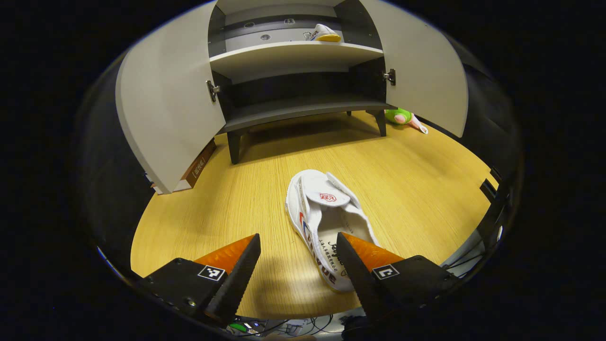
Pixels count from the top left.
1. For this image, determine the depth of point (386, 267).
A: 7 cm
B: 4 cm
A
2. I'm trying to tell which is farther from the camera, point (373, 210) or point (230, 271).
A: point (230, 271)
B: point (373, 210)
B
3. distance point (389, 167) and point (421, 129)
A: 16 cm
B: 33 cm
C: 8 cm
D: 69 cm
B
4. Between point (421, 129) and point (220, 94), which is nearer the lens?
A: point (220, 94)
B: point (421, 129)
A
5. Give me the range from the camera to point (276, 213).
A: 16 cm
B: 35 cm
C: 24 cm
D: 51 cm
C
